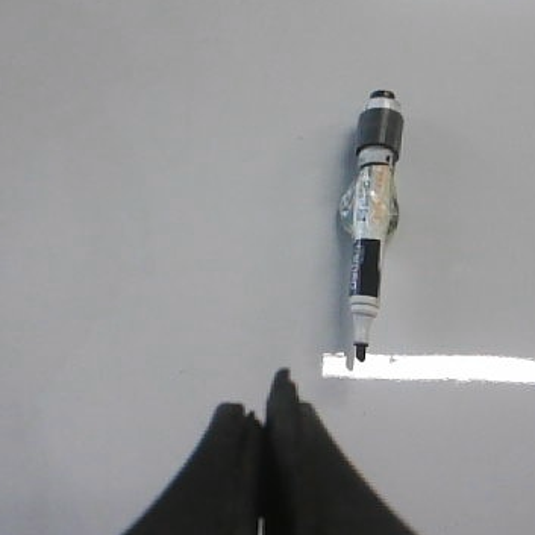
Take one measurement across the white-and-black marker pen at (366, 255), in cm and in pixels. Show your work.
Physical size ≈ 13.7 cm
Edges: (361, 360), (374, 92)
Size in the image = √((374 − 361)² + (360 − 92)²) = 268 px
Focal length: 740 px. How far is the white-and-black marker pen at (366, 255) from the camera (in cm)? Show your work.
Depth = focal length × physical size / size in the image = 740 × 13.7 / 268 = 37.8 cm
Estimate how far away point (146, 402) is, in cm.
36.8
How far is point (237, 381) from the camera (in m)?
0.37
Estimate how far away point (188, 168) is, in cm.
39.6
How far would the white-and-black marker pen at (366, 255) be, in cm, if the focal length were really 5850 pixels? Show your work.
Depth = focal length × physical size / size in the image = 5850 × 13.7 / 268 = 299.0 cm
